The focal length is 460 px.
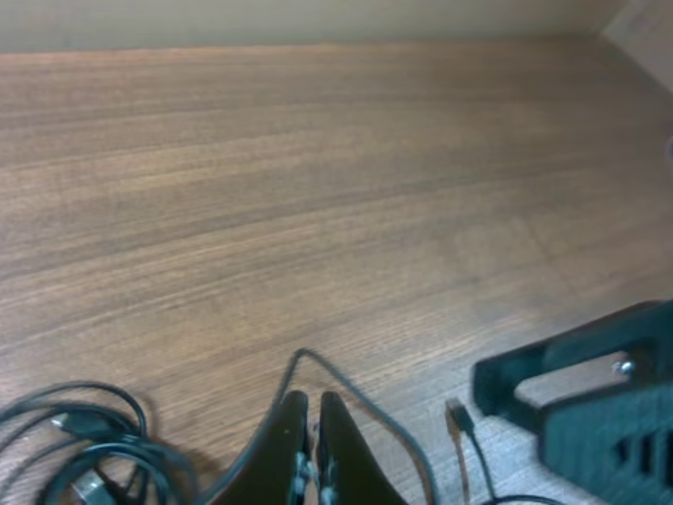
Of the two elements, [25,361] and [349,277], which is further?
[349,277]

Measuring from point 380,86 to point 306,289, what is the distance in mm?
286

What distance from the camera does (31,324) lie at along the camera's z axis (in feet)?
0.87

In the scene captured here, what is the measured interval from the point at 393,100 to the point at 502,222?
0.18 meters

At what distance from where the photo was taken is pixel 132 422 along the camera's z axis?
0.25m

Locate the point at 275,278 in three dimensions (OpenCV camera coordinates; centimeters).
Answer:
(-4.5, 1.9, 33.3)

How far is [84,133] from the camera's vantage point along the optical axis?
1.174ft

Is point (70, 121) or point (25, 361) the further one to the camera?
point (70, 121)

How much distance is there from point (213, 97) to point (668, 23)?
2.343 ft

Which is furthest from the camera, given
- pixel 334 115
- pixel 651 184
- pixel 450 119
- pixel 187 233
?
pixel 651 184

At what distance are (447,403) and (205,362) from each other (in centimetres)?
16.7

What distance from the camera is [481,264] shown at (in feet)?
1.32

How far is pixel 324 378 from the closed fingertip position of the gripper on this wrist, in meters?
0.21

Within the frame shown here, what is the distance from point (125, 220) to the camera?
1.065ft

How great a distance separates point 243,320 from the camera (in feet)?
1.01

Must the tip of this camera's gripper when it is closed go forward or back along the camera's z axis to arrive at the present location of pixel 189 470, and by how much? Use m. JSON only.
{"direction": "forward", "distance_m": 0.153}

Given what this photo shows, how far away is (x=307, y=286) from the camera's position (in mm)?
337

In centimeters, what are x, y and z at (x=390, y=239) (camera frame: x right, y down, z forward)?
(4.5, -1.1, 38.7)

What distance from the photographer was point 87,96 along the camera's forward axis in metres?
0.38

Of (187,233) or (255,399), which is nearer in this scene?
(255,399)

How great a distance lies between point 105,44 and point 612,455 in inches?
19.60

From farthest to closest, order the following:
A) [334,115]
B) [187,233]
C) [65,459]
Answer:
[334,115] → [187,233] → [65,459]

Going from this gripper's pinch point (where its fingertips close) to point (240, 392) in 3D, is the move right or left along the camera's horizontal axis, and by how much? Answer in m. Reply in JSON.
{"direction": "left", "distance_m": 0.055}

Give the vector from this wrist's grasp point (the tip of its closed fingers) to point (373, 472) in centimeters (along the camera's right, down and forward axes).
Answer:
(1.0, -0.4, -3.3)

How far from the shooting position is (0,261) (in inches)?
11.09

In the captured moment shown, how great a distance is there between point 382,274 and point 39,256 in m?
0.24

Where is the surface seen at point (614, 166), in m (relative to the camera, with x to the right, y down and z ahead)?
(0.333, -0.103, 0.556)
